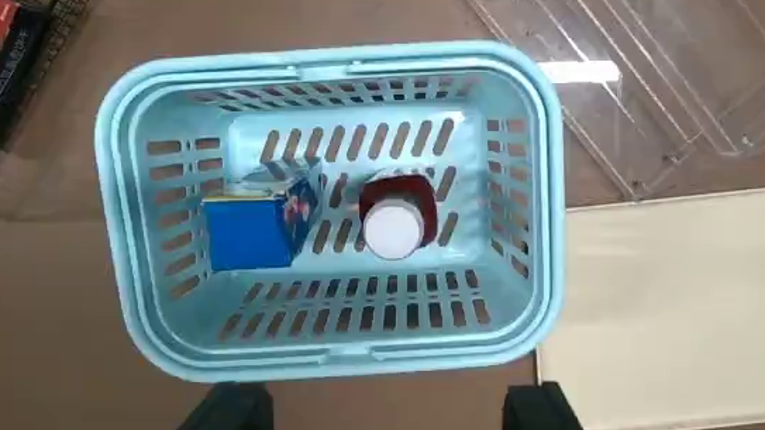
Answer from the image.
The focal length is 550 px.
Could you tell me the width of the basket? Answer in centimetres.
32.0
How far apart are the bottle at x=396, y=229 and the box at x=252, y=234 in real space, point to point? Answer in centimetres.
10.1
